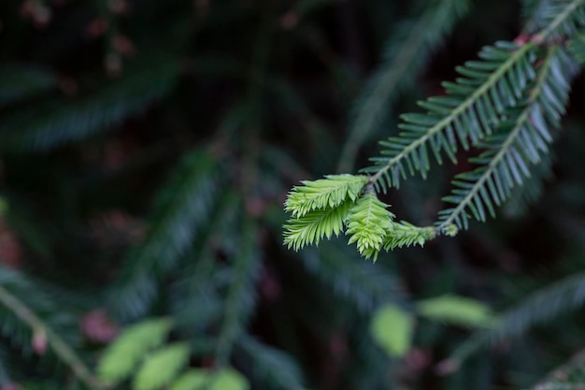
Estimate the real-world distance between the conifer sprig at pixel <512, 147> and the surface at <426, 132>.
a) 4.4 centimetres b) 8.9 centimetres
a)
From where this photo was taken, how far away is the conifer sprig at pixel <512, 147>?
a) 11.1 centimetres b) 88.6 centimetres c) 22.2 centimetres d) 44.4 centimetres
d)
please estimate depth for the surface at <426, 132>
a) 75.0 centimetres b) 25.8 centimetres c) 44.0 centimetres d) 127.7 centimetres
c)
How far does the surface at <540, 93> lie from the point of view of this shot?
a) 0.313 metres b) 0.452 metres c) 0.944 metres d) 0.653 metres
b)
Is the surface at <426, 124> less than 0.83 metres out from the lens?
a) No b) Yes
b)
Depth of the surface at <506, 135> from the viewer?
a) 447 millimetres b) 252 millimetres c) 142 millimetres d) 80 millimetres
a)
